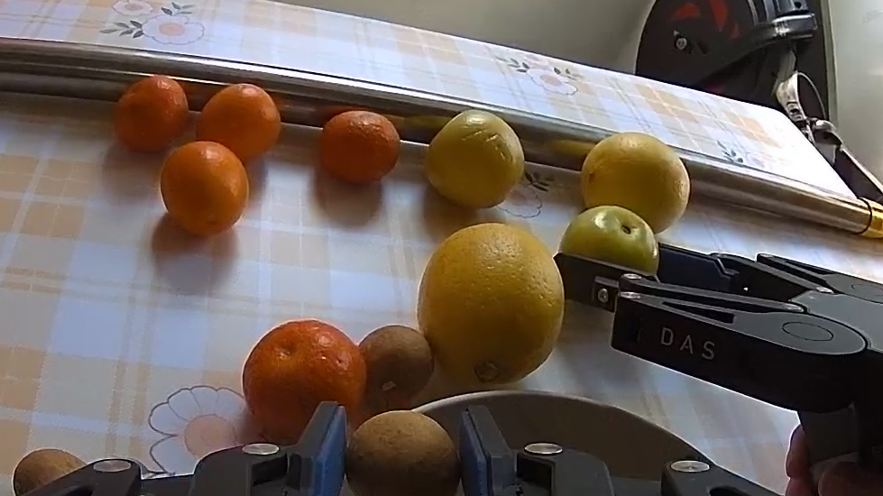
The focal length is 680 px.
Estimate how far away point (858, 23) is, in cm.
110.2
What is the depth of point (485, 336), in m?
0.23
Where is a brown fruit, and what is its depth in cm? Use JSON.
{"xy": [403, 470], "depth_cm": 13.2}
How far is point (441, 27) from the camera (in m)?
1.48
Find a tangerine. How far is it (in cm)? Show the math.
Location: (203, 177)
Endpoints: (193, 141), (216, 232)
Apparent size = √((216 − 193)² + (232 − 141)²) = 94 px
Actual size ≈ 3.7 cm
Distance = focal length × actual size / apparent size = 680 × 3.7 / 94 = 26.8 cm
